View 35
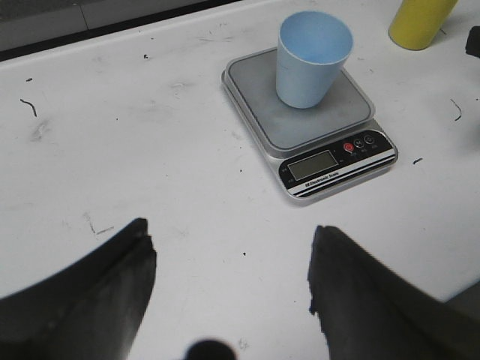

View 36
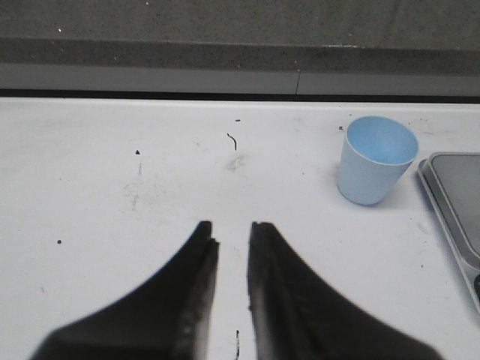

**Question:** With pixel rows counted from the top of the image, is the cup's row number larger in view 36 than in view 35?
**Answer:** yes

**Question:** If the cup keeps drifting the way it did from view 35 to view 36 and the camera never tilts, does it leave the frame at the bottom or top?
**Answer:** bottom

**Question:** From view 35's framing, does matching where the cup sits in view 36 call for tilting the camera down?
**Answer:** no

